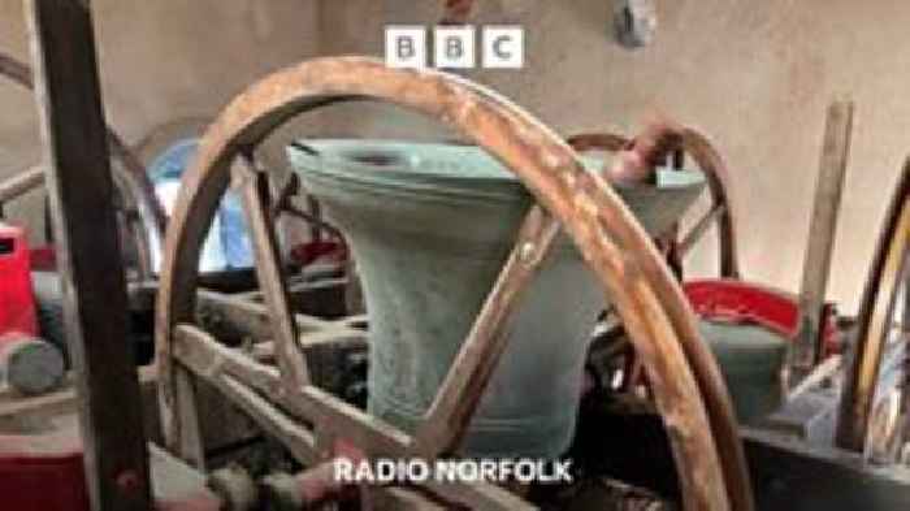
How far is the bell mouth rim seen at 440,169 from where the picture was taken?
3.90 m
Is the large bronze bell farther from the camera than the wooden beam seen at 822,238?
Nope
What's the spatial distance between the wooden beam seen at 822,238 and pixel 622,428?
0.96 m
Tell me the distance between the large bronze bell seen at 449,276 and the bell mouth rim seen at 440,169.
0.45 m
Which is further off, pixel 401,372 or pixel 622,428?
Pixel 622,428
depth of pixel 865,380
3.80 m
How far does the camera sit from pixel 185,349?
4.34 m
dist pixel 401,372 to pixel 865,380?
1.20 m
